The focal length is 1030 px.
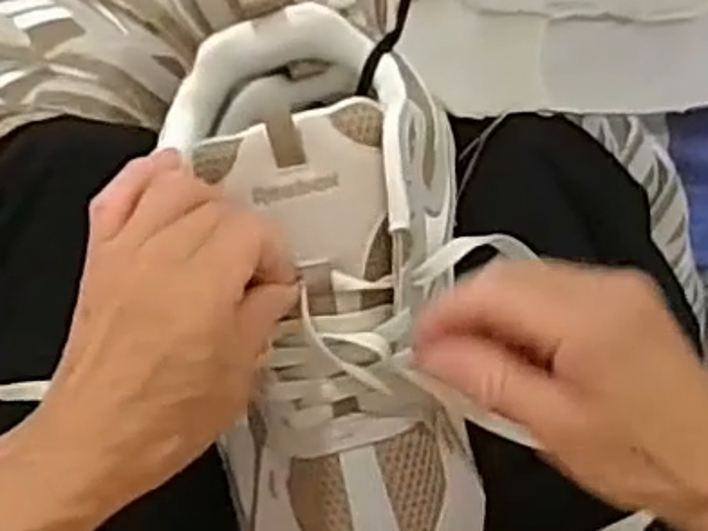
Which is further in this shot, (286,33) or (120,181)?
(286,33)

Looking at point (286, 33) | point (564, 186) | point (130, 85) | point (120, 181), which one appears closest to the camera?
point (120, 181)

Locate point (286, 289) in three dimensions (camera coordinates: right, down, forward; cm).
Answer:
(-2.6, 0.9, 38.8)

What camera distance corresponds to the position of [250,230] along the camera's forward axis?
0.369 meters

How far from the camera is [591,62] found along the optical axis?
1.703 feet

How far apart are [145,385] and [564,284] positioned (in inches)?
5.54

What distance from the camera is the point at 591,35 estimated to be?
1.719 feet

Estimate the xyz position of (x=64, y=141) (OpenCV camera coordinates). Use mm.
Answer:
(-126, -54, 451)

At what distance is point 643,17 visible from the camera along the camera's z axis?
522 mm

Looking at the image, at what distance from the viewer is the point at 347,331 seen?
0.393 metres

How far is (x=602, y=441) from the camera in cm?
32.3

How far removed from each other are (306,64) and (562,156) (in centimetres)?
12.9

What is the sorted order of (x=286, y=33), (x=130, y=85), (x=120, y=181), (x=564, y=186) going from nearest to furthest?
(x=120, y=181), (x=286, y=33), (x=564, y=186), (x=130, y=85)

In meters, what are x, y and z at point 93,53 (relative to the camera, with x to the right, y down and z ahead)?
(-0.153, -0.124, 0.606)

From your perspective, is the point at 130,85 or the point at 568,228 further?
the point at 130,85

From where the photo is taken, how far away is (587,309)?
32.8 cm

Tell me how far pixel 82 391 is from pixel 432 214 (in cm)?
15.5

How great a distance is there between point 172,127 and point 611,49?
227 mm

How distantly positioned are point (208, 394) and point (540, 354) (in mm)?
112

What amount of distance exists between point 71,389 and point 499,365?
5.68 inches

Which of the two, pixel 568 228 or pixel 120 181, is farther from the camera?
pixel 568 228

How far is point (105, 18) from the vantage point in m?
0.612

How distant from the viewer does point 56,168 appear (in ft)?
1.470
